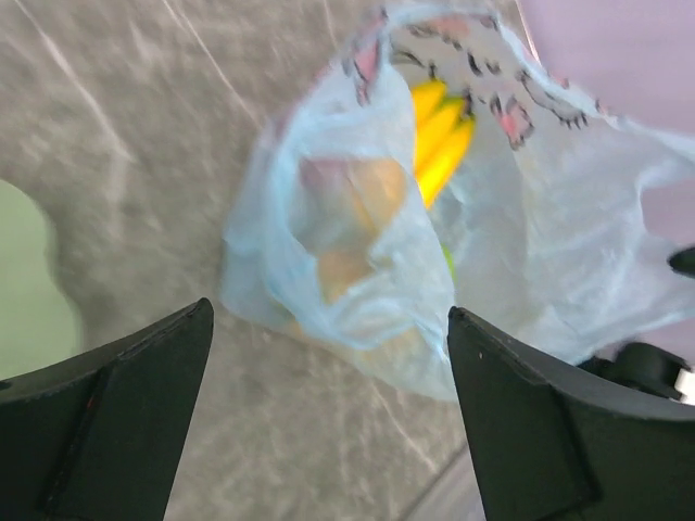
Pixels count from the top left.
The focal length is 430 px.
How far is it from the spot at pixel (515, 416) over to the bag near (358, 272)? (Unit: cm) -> 17.5
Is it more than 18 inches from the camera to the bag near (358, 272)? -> No.
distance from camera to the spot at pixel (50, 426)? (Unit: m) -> 0.069
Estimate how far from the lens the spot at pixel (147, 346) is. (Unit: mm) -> 102
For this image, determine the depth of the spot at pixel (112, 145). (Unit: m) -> 0.320
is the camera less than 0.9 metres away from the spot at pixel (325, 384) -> Yes.
